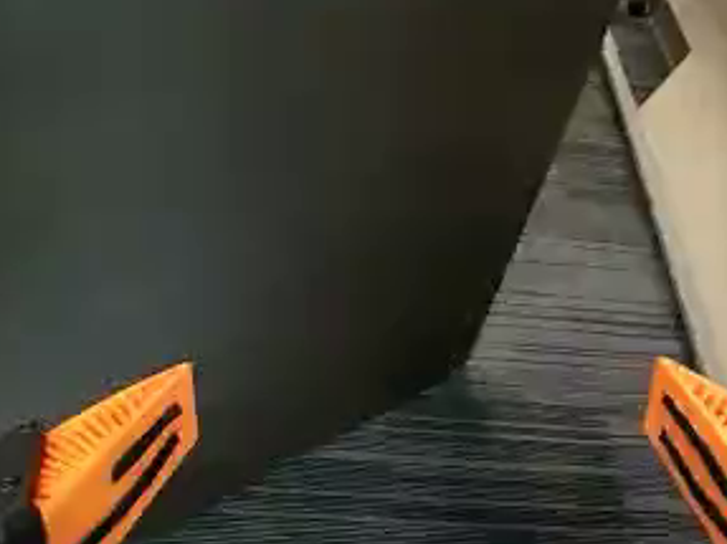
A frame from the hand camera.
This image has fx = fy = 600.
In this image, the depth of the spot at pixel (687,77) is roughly 148.2 cm.
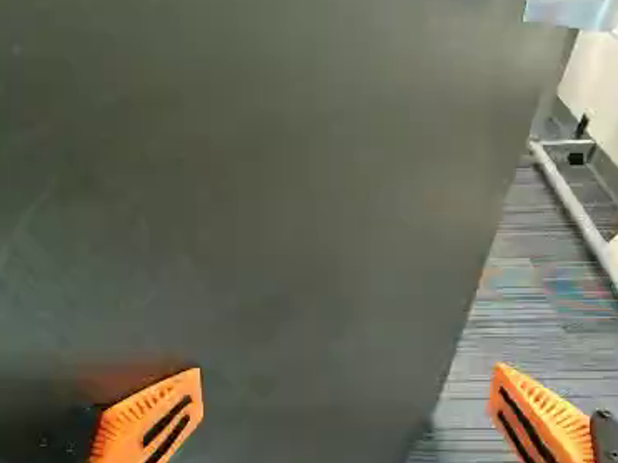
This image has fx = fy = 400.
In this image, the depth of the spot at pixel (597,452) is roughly 10.6 cm.
